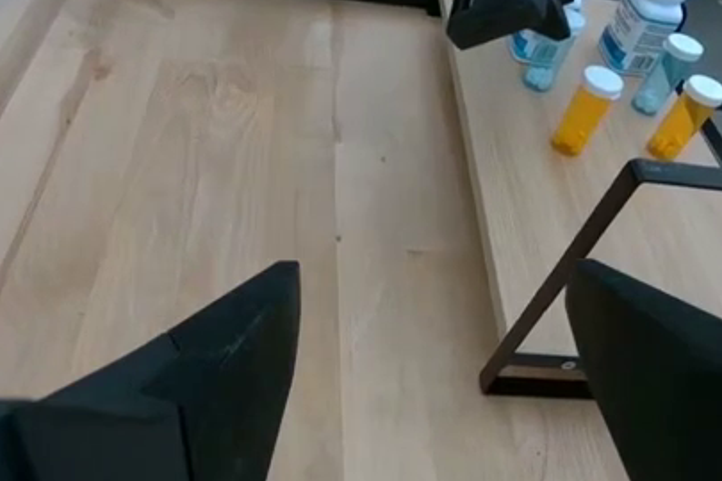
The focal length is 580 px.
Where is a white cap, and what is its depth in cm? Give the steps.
Location: (601, 81)
Opposite edges: (583, 72), (621, 91)
Size in pixels = sqrt((621 - 583)^2 + (91 - 72)^2) = 42 px
Actual size ≈ 2.7 cm
Distance from the camera = focal length * actual size / size in pixels = 580 * 2.7 / 42 = 37.3 cm
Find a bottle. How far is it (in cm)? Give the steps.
Location: (681, 56)
Opposite edges: (644, 112), (689, 37)
Size in pixels = sqrt((689 - 644)^2 + (112 - 37)^2) = 87 px
Actual size ≈ 6.3 cm
Distance from the camera = focal length * actual size / size in pixels = 580 * 6.3 / 87 = 42.0 cm
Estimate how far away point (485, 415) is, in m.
0.316
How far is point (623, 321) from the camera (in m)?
0.085
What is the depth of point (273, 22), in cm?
53.3
